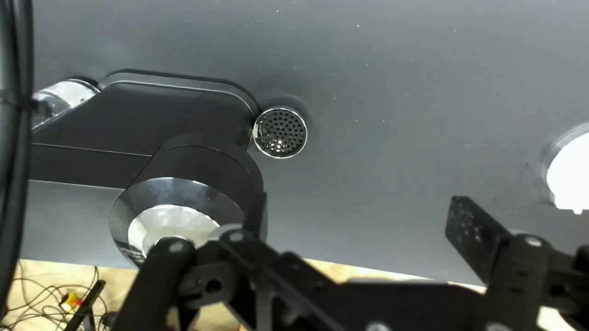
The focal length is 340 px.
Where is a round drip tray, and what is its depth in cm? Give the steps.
Location: (281, 132)
Opposite edges: (280, 107), (280, 157)
Apparent span = 157 - 107 = 50 px
Real span ≈ 8.6 cm
Depth = focal length · real span / apparent span = 340 · 8.6 / 50 = 58.5 cm
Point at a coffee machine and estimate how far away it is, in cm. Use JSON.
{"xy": [193, 115], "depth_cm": 46.4}
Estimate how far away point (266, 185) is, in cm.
62.3
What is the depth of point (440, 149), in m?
0.58
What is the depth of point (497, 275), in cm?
9.1
